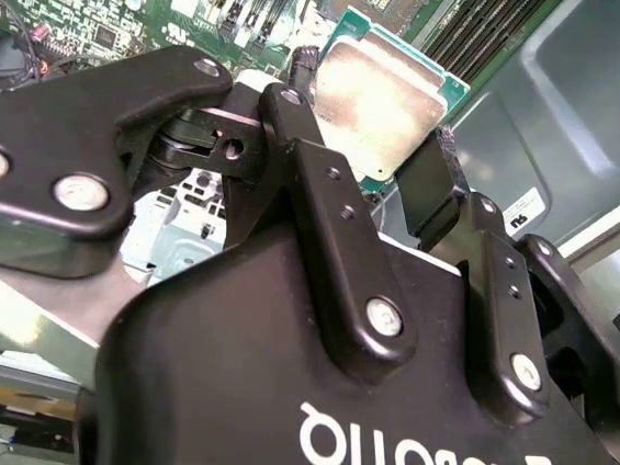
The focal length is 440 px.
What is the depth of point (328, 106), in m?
0.145
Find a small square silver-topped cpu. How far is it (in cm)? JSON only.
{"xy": [379, 103], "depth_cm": 14.3}
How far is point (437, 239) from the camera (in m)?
0.131
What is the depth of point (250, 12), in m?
0.253
